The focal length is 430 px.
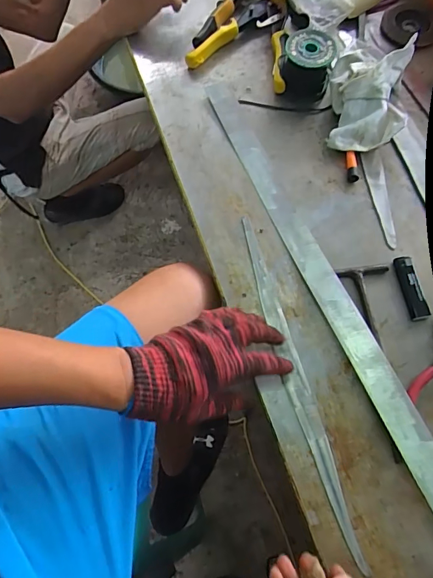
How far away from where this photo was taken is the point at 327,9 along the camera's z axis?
677mm

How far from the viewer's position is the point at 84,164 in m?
1.195

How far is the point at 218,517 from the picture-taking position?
1.124 m

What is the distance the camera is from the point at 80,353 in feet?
1.264

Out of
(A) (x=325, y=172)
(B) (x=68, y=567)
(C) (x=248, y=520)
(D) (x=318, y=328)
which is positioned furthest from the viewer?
(C) (x=248, y=520)

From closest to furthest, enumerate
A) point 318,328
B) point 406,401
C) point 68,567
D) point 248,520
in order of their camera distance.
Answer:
1. point 68,567
2. point 406,401
3. point 318,328
4. point 248,520

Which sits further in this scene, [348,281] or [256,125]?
[256,125]

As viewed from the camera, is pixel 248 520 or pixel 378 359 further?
pixel 248 520

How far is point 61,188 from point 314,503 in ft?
3.569

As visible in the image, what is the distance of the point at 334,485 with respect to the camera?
0.453 metres

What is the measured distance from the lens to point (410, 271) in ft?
1.713

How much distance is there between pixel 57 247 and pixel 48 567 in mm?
1126

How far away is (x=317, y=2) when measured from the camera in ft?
2.203

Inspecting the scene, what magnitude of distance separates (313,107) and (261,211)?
19.8 cm

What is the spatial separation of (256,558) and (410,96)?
1065mm

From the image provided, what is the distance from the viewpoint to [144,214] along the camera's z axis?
1.450 m

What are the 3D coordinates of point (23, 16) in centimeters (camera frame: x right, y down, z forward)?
(-50.3, -71.2, 110.5)

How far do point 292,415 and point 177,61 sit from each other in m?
0.556

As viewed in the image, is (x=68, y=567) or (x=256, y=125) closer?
(x=68, y=567)

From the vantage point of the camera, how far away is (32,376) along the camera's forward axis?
1.132 ft

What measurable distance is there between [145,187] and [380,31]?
95.1 centimetres

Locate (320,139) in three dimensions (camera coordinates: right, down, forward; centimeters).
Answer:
(15.0, -21.5, 60.5)

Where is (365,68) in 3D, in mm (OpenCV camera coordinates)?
(204, -302, 572)
